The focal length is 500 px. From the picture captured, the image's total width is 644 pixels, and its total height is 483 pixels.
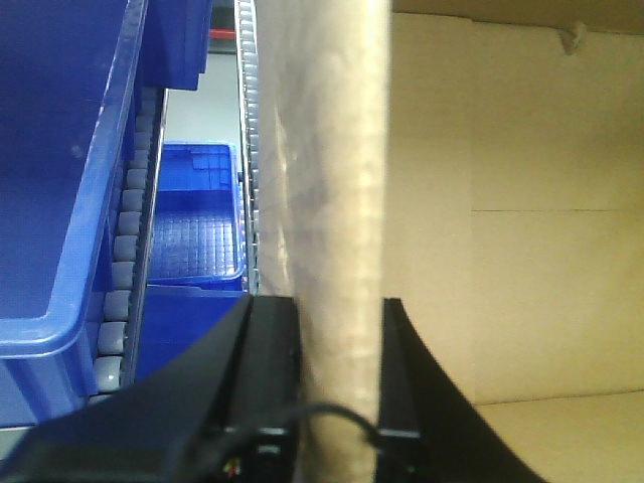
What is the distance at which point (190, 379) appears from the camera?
7.9 cm

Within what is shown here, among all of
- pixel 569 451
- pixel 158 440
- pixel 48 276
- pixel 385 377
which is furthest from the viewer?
pixel 48 276

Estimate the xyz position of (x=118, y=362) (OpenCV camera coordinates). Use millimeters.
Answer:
(-175, 131, 454)

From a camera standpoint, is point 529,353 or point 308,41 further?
point 529,353

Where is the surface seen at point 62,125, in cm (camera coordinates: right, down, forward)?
(-29.7, -11.2, 60.1)

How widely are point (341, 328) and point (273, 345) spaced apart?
20 mm

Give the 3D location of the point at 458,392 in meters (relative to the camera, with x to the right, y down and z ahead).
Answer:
(0.024, 0.029, 0.083)

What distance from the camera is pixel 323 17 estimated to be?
8.2 centimetres

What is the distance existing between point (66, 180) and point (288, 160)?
20.10 inches

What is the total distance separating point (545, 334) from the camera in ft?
1.14

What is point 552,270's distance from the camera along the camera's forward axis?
351 mm

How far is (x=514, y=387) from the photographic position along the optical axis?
0.34 meters

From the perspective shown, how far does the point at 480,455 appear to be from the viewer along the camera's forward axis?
6.7 centimetres

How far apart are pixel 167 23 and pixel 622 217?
53.1cm

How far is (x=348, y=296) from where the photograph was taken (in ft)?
0.26

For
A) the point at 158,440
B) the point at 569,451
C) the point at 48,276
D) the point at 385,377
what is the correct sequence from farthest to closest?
1. the point at 48,276
2. the point at 569,451
3. the point at 385,377
4. the point at 158,440

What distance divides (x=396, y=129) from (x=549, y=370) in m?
0.20

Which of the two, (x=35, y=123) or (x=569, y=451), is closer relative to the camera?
(x=569, y=451)

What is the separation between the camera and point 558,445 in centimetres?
30.1

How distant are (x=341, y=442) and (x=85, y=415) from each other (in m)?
0.04

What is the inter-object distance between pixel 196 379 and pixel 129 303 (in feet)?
1.46

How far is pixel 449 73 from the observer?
1.083 ft

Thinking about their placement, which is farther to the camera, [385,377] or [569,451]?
[569,451]
